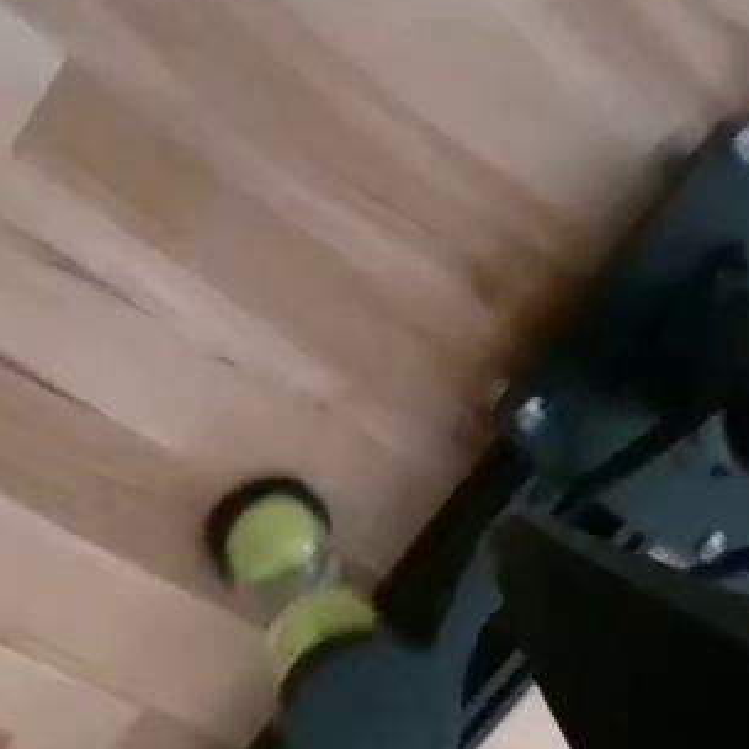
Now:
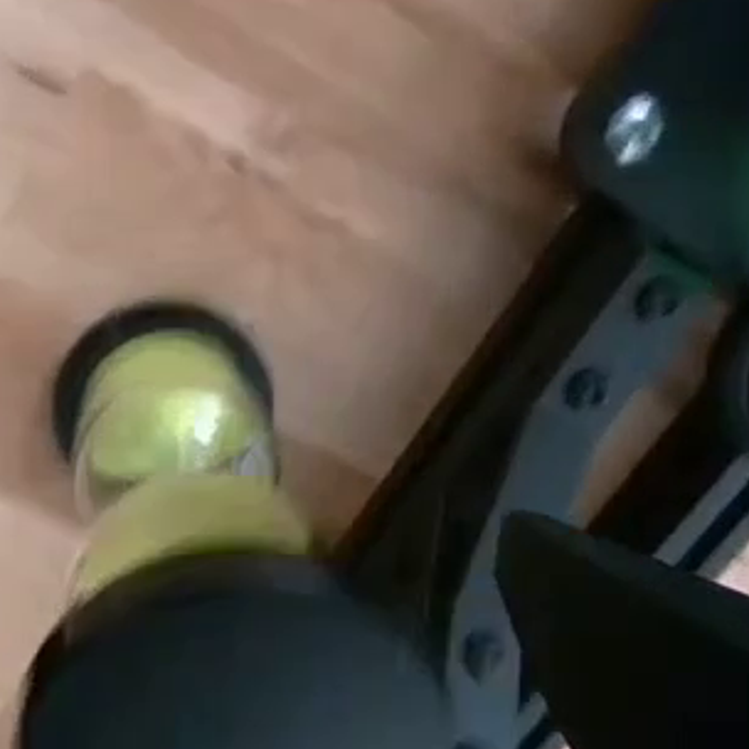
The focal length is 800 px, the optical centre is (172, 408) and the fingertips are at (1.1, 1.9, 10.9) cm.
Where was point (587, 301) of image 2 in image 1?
[501, 495]
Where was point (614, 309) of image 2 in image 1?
[516, 501]
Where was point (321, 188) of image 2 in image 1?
[367, 421]
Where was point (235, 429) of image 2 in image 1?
[324, 558]
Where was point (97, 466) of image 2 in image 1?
[250, 576]
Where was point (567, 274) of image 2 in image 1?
[492, 476]
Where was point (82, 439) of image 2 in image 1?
[233, 557]
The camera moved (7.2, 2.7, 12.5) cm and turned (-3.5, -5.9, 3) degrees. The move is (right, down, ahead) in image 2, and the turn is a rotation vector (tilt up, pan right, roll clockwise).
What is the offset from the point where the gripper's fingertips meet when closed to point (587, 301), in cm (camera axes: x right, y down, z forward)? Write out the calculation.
Same point in image 1: (501, 495)
Lens distortion: small
Without the rotation = (501, 495) rotated by (3.5, 5.9, -3) degrees = (603, 429)
Parallax in y = 429 - 301 = 128 px
Pixels from centre = 429 - 408 = 21 px
Depth = (focal length * move down - pixels from centre * move ahead) / parallax = (800 * 2.7 - 21 * 12.5) / 128 = (2160 - 262.5) / 128 = 1897.5 / 128 = 14.8 cm
Right of the camera = (x - centre x) * depth / focal length = (587 - 172) * 14.8 / 800 = 7.7 cm
Down from the camera = (y - centre y) * depth / focal length = (301 - 408) * 14.8 / 800 = -2.0 cm
Offset = (right, down, depth) - fingertips = (7.7, -2.0, 14.8) - (1.1, 1.9, 10.9) = (6.6, -3.9, 3.9) cm
Between the fingers? no
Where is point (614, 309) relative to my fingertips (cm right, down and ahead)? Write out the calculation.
Same point in image 1: (516, 501)
Lens distortion: small
Without the rotation = (516, 501) rotated by (3.5, 5.9, -3) degrees = (620, 434)
Parallax in y = 434 - 309 = 125 px
Pixels from centre = 434 - 408 = 26 px
Depth = (focal length * move down - pixels from centre * move ahead) / parallax = (800 * 2.7 - 26 * 12.5) / 125 = (2160 - 325) / 125 = 1835 / 125 = 14.7 cm
Right of the camera = (x - centre x) * depth / focal length = (614 - 172) * 14.7 / 800 = 8.1 cm
Down from the camera = (y - centre y) * depth / focal length = (309 - 408) * 14.7 / 800 = -1.8 cm
Offset = (right, down, depth) - fingertips = (8.1, -1.8, 14.7) - (1.1, 1.9, 10.9) = (7.0, -3.7, 3.8) cm
Between the fingers? no
